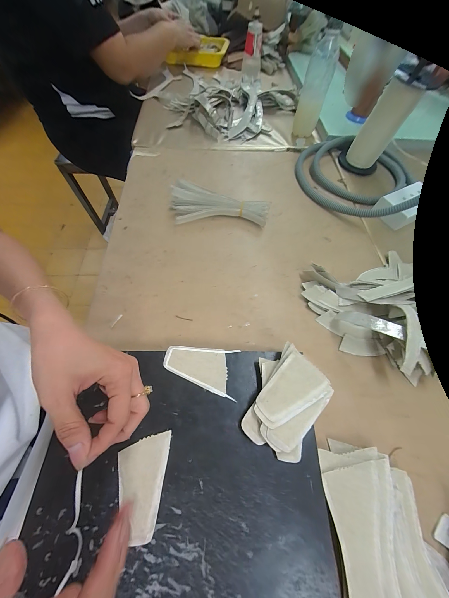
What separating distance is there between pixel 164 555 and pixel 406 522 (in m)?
0.251

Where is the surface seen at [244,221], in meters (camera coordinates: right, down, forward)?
(0.041, -0.160, 0.425)

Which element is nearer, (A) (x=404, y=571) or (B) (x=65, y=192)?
(A) (x=404, y=571)

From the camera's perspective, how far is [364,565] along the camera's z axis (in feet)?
0.667

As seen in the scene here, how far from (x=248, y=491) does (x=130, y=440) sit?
14.2 cm

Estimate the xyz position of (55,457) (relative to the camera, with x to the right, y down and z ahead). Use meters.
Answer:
(-0.185, 0.174, 0.226)

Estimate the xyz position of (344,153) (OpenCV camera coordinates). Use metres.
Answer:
(0.304, -0.369, 0.525)

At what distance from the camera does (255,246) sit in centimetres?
40.5

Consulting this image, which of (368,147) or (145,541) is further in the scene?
(368,147)

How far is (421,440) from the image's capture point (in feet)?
0.878

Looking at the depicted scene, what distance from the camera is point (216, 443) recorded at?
0.242 m

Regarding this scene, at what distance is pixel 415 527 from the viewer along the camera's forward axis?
8.67 inches

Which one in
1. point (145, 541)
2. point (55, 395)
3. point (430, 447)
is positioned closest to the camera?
point (55, 395)

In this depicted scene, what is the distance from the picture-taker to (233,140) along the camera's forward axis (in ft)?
1.782

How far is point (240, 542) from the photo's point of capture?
204 millimetres

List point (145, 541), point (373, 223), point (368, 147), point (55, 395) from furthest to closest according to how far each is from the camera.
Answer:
1. point (368, 147)
2. point (373, 223)
3. point (145, 541)
4. point (55, 395)

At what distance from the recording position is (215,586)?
7.49 inches

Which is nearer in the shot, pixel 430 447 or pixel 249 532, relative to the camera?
pixel 249 532

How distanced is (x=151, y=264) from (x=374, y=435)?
42.2cm

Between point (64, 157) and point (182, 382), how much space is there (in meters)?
1.013

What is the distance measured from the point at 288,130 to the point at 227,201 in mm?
381

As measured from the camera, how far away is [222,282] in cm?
36.5

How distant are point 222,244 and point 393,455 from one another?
0.397 metres
